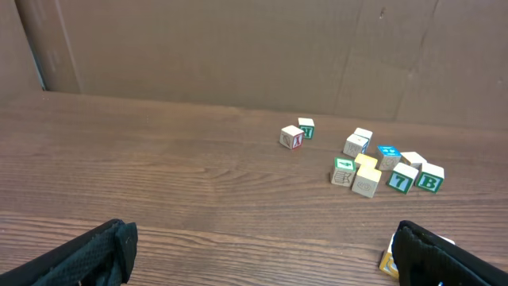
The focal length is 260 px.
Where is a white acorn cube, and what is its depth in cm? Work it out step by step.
Position in the image: (291, 133)
Edge pixels: (280, 135), (303, 139)
Size in the image = √((303 - 280)² + (139 - 135)²) = 23 px
Real size ≈ 4.2 cm
Depth = focal length · real size / size in the image = 260 · 4.2 / 23 = 47.5 cm
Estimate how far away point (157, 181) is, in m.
0.367
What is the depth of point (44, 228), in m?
0.285
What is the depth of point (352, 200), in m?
0.364
